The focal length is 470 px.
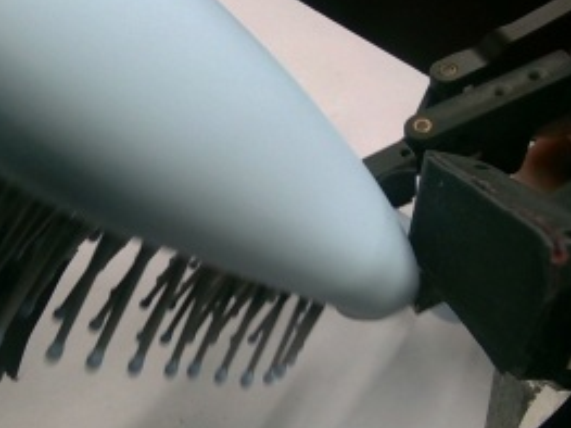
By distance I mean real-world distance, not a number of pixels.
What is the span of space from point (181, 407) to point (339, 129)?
9.38 inches

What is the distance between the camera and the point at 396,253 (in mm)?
115

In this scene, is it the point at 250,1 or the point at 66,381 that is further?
the point at 250,1

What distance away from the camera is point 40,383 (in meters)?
0.140

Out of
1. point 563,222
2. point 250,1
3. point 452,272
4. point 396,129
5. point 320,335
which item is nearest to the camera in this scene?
point 563,222

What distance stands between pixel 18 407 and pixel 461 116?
157mm

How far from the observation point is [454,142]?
148 mm

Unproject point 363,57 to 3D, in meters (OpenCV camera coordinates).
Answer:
(0.072, -0.149, 0.460)

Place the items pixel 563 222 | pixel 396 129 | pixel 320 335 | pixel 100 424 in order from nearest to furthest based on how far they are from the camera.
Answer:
1. pixel 563 222
2. pixel 100 424
3. pixel 320 335
4. pixel 396 129

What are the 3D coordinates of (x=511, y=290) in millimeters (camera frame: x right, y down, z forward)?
(38, 13, 86)

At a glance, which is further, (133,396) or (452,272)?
(133,396)

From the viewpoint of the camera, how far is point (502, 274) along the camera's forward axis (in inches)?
3.44

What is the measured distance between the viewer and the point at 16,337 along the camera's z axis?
0.075 metres

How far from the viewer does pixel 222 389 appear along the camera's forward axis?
168 mm

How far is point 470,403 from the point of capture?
0.218m

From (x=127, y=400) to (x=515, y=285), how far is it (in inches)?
4.76

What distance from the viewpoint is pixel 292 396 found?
0.589ft

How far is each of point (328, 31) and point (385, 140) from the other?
164mm

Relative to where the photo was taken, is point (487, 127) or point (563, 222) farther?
point (487, 127)

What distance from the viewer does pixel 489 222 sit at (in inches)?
3.50

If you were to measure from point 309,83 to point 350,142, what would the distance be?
0.068 metres

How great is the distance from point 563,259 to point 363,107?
1.064ft

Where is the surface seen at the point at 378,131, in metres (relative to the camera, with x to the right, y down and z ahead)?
(0.069, -0.063, 0.370)
